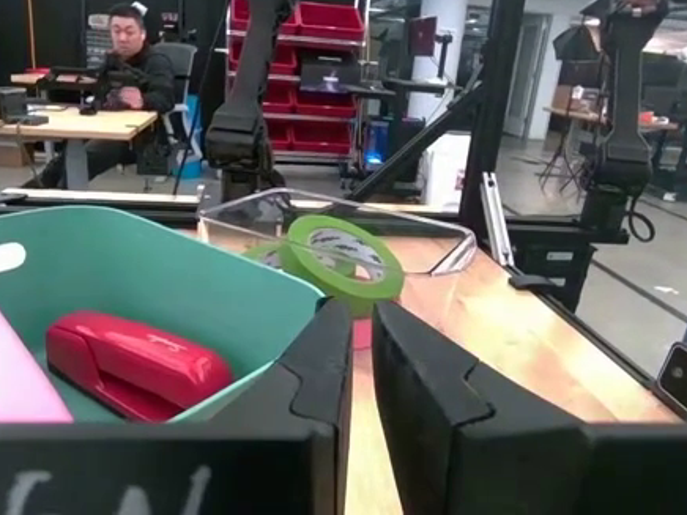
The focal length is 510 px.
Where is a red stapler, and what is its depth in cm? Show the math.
Location: (147, 372)
Opposite edges: (118, 412), (150, 327)
Size in pixels = √((150 - 118)² + (412 - 327)²) = 91 px
Physical size ≈ 6.1 cm
Distance from the camera = focal length × physical size / size in pixels = 510 × 6.1 / 91 = 34.2 cm
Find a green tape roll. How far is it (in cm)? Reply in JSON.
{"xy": [322, 232], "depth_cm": 51.3}
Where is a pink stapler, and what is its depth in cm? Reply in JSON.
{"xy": [18, 396], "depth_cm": 26.3}
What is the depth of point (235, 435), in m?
0.035
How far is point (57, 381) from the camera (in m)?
0.379
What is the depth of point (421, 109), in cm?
452.4
